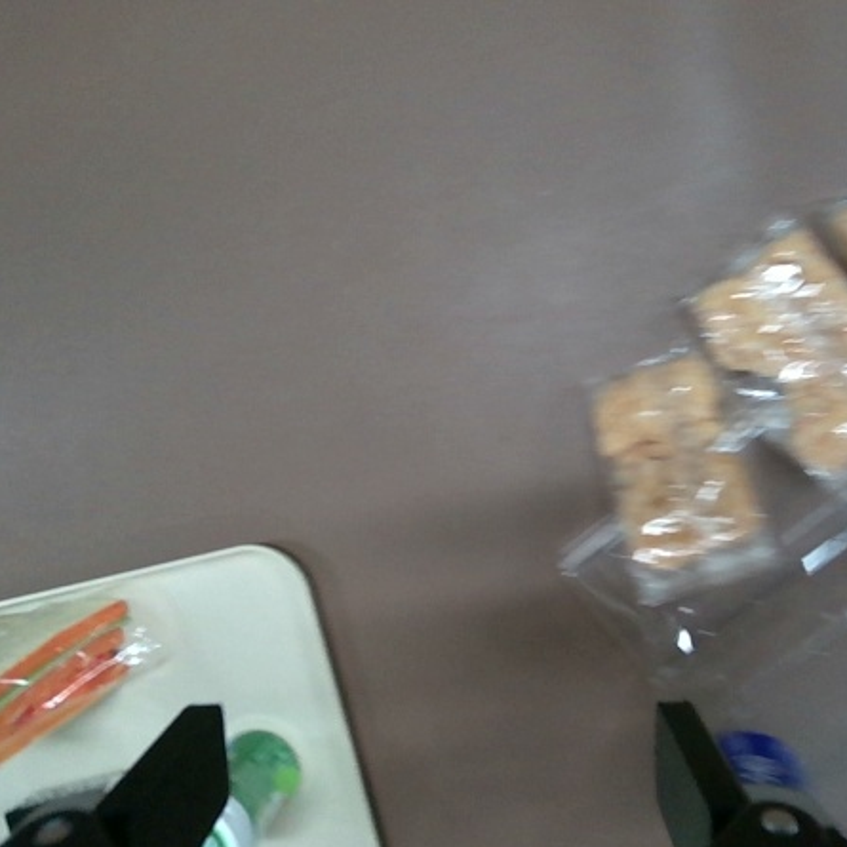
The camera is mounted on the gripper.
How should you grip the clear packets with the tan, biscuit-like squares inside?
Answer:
Gently, so they don't crumble
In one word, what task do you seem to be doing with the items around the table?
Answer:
Sorting
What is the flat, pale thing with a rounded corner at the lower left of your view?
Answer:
A white tray
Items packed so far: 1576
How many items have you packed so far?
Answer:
1576 items
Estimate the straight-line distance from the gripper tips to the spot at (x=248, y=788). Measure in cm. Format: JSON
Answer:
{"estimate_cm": 29.9}
